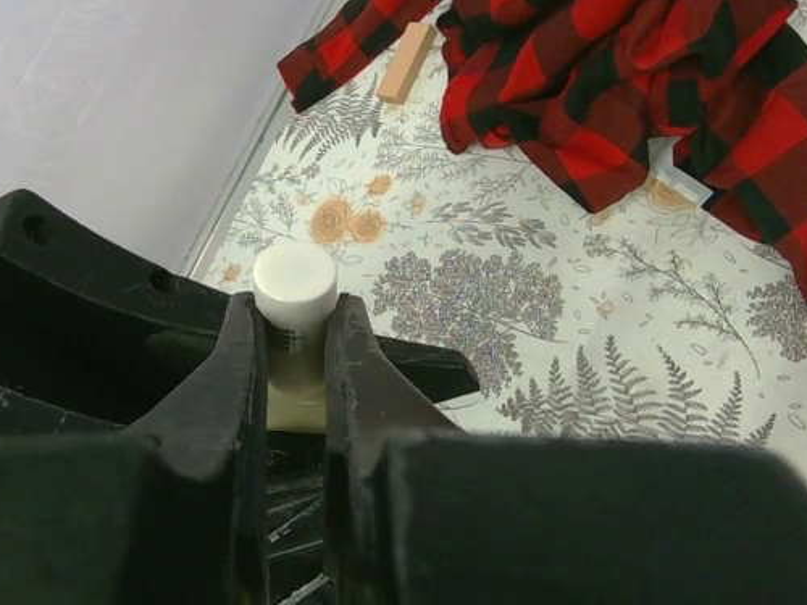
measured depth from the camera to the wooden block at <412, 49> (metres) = 0.62
